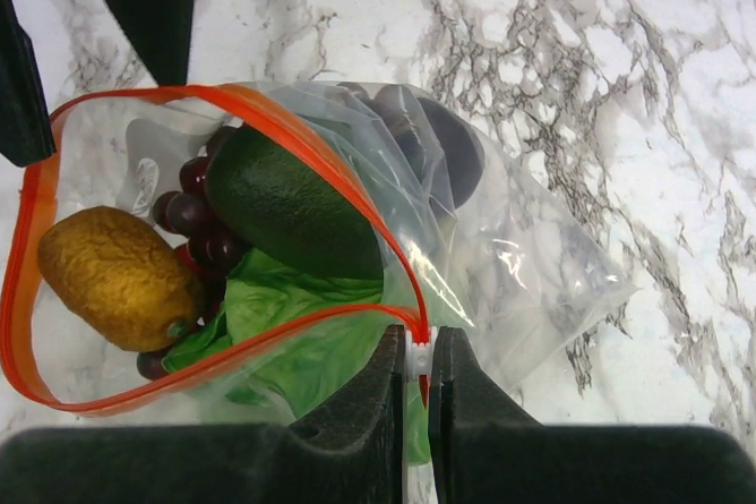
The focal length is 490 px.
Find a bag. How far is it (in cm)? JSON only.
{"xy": [498, 271], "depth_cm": 34.8}
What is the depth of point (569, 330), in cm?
34.7
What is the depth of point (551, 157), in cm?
38.3
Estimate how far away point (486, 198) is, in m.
0.360
